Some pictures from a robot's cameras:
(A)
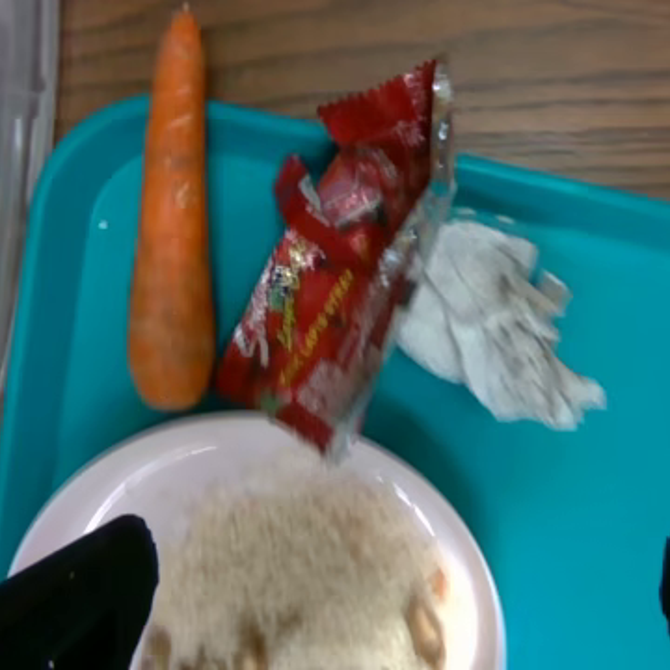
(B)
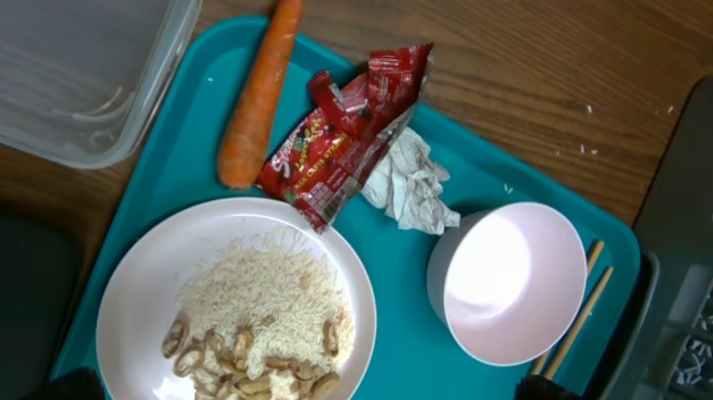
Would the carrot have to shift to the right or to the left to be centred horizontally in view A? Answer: right
